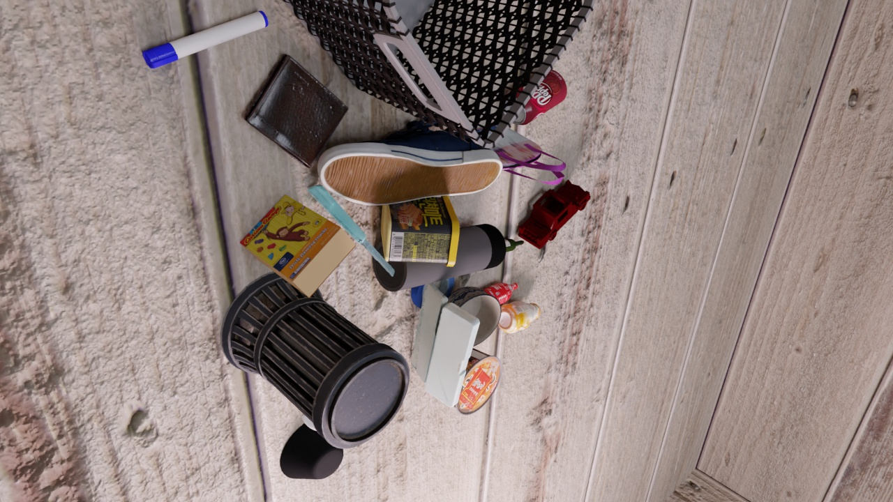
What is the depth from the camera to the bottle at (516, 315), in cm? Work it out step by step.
Edge pixels: (500, 316), (539, 316)
Physical size across the view ≈ 8.4 cm
Size in the image = 539 − 500 = 39 px
Focal length ≈ 640 px
Distance = focal length × physical size ÷ size in the image = 640 × 8.4 ÷ 39 = 137.8 cm
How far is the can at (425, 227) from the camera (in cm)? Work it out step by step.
Edge pixels: (380, 228), (459, 228)
Physical size across the view ≈ 11.8 cm
Size in the image = 459 − 380 = 79 px
Distance = focal length × physical size ÷ size in the image = 640 × 11.8 ÷ 79 = 95.6 cm
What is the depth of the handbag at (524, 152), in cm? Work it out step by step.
Edge pixels: (494, 142), (562, 181)
Physical size across the view ≈ 13.0 cm
Size in the image = √((562 − 494)² + (181 − 142)²) = 78 px
Distance = focal length × physical size ÷ size in the image = 640 × 13.0 ÷ 78 = 106.7 cm
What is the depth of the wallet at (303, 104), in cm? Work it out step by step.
Edge pixels: (262, 86), (330, 137)
Physical size across the view ≈ 10.8 cm
Size in the image = √((330 − 262)² + (137 − 86)²) = 85 px
Distance = focal length × physical size ÷ size in the image = 640 × 10.8 ÷ 85 = 81.3 cm
